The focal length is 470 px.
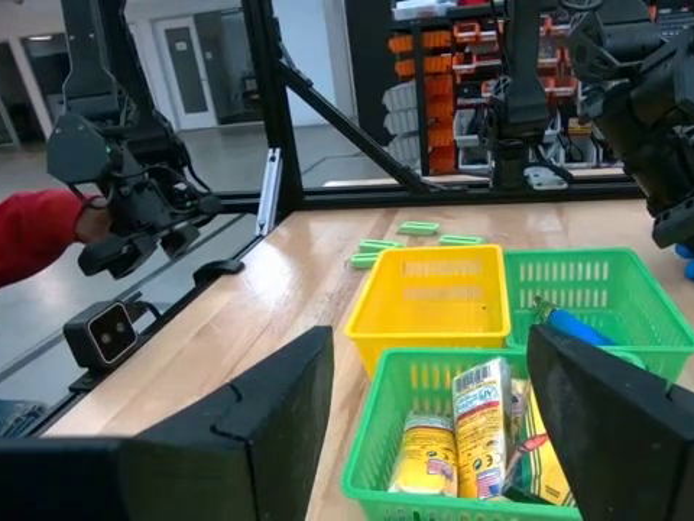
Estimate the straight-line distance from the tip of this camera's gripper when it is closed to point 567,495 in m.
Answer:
0.151

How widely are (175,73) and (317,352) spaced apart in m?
5.187

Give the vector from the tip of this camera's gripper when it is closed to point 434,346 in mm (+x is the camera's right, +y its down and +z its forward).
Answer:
(40, 38, 199)

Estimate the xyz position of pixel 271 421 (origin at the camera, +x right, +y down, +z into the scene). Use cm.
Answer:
(-1.0, 2.2, 6.6)

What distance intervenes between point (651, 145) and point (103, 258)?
54.5 cm

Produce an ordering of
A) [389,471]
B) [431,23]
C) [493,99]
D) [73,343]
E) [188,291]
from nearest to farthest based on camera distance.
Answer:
[389,471] < [73,343] < [188,291] < [493,99] < [431,23]

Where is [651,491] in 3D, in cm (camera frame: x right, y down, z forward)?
(4.2, 3.2, 6.1)

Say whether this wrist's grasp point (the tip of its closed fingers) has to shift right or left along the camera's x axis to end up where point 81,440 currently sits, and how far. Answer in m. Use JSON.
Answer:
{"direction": "left", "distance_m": 0.039}

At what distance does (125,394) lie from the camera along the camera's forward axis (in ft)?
1.321

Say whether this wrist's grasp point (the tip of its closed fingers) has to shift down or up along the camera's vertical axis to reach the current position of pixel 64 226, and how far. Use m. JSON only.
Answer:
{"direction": "up", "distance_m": 0.055}

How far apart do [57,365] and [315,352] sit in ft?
8.026

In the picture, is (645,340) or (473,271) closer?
(645,340)

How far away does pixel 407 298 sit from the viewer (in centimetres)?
45.4

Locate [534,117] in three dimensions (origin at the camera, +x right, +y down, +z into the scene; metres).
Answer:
(0.263, -0.199, 0.638)

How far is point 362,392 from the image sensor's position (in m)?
0.358

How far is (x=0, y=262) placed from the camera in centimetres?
52.4

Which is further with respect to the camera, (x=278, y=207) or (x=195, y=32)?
(x=195, y=32)

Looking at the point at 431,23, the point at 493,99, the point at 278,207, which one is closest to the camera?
the point at 493,99

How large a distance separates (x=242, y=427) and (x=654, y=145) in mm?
482

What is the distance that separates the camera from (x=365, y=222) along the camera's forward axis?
2.367ft

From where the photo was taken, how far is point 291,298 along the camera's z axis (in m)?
0.522

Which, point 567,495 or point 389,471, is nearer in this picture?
point 567,495

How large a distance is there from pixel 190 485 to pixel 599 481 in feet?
0.214

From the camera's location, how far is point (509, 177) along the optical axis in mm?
700

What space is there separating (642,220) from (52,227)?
0.700 m

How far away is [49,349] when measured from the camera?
2.292 m

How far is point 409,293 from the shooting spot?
0.453 m
